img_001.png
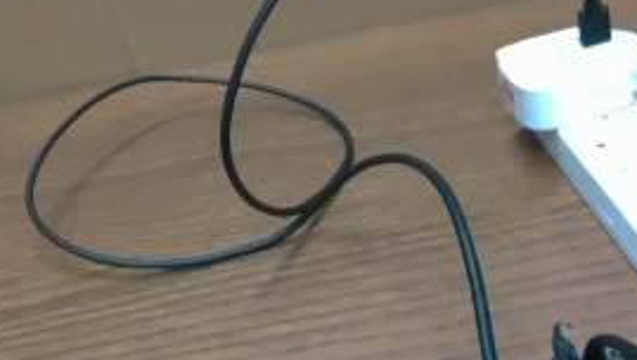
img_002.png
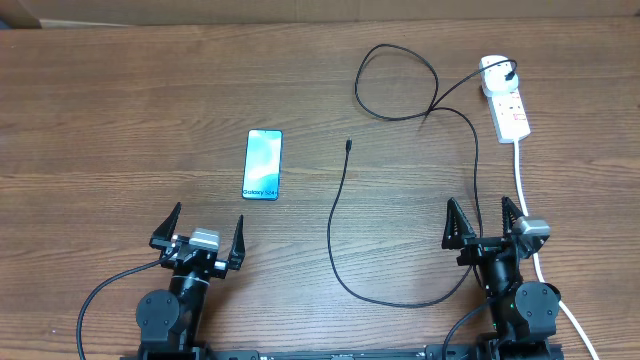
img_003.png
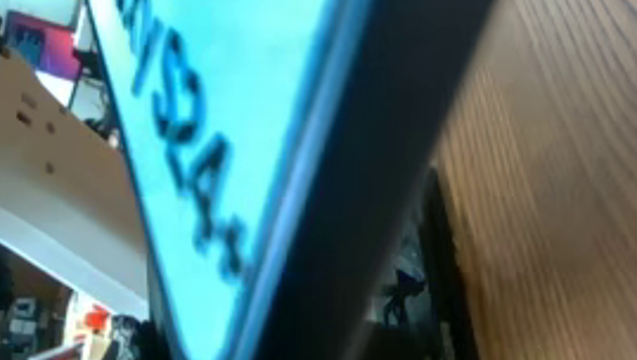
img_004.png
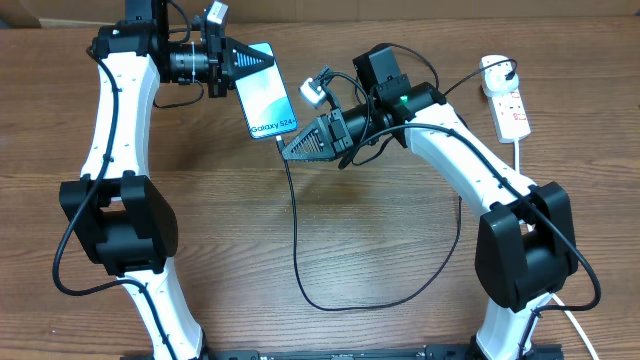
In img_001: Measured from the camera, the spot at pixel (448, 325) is 348 mm away.
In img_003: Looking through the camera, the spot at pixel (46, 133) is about 300 mm away.
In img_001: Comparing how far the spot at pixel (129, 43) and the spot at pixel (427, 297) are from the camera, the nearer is the spot at pixel (427, 297).
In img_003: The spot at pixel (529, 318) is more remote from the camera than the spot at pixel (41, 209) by 151 mm.
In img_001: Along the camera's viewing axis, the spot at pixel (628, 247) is 358 mm out.
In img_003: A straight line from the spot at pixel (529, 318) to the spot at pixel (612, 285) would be 63 mm long.
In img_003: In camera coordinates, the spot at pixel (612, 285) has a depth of 400 mm.
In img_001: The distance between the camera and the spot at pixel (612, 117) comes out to 407 mm.
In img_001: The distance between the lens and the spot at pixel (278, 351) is 352 mm.
